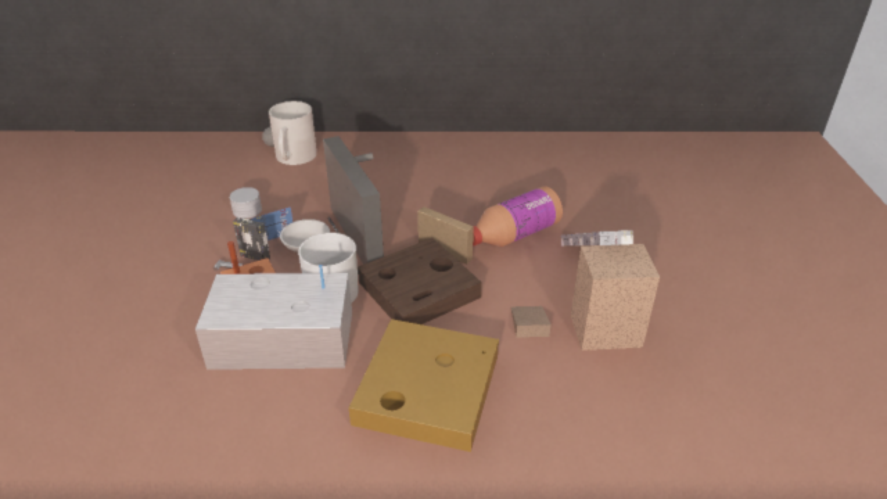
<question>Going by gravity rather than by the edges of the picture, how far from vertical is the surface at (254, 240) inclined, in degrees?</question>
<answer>0°</answer>
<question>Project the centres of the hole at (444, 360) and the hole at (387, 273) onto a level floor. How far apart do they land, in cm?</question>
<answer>19.8 centimetres</answer>
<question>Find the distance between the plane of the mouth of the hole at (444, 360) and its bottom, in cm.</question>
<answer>0.5 centimetres</answer>
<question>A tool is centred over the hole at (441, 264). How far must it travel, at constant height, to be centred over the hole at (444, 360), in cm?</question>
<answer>20.1 centimetres</answer>
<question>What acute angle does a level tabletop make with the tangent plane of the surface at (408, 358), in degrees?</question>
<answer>0°</answer>
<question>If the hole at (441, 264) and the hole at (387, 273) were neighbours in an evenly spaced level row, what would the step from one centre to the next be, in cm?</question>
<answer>8.4 centimetres</answer>
